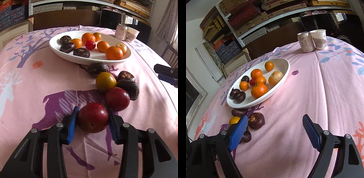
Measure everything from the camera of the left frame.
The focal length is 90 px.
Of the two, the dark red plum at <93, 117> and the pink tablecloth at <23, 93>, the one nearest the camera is the dark red plum.
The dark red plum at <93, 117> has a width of 3.7 cm.
